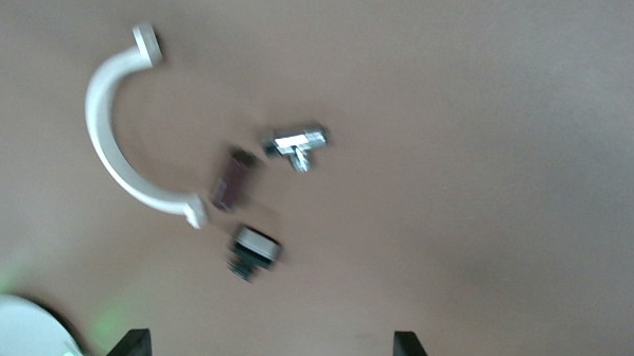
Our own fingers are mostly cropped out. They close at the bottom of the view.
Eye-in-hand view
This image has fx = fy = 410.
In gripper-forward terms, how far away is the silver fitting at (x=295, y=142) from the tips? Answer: Ignoring sideways offset, the silver fitting at (x=295, y=142) is ahead of the fingertips along the tool axis by 0.222 m.
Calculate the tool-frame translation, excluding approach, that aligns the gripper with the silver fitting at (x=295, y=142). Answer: Aligning the claw with the silver fitting at (x=295, y=142) in the tool frame takes 0.007 m to the right and 0.094 m up.
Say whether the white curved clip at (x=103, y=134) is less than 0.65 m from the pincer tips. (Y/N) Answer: Y
